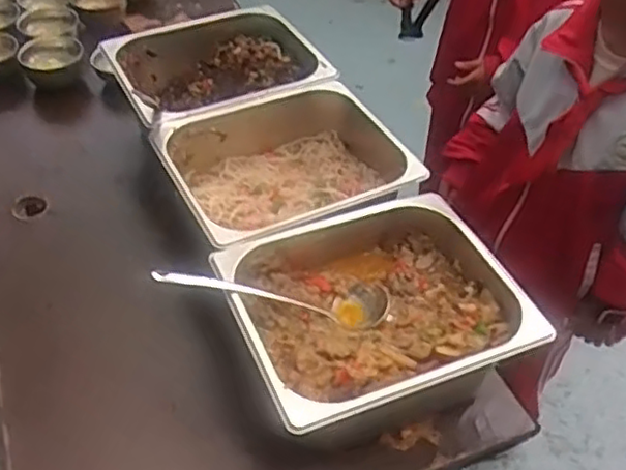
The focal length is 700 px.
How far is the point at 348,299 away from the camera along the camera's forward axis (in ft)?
2.92

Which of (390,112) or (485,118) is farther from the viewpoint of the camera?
(390,112)

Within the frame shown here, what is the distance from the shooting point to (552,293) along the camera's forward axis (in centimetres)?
117.5

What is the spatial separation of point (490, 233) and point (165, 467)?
654mm

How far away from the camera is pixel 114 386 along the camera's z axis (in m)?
0.90

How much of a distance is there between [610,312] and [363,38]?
6.288 feet

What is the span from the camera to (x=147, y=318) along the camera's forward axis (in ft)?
3.12

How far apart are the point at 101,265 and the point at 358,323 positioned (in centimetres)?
54.6

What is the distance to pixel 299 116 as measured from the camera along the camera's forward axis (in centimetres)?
112.7

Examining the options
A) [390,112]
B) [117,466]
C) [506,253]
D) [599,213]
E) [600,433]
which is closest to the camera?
[117,466]

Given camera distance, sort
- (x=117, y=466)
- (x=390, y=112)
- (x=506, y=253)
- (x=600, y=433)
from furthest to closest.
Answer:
(x=390, y=112) → (x=600, y=433) → (x=506, y=253) → (x=117, y=466)

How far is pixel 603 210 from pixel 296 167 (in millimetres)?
475

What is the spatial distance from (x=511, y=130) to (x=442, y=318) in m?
0.46

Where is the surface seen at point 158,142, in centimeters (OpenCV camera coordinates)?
(-22.5, -13.5, 101.9)

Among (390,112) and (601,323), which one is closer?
(601,323)

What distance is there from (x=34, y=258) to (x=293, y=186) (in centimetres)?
44.5

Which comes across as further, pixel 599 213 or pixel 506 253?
pixel 506 253

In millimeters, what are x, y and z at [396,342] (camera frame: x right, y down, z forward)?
(98, 125, 818)

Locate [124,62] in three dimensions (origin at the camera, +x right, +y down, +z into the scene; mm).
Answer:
(-329, -301, 1217)

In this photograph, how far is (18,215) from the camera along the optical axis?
1117mm

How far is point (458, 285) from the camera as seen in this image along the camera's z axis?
90.2 centimetres

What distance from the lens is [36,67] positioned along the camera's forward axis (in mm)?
1315

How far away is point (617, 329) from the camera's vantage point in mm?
1159
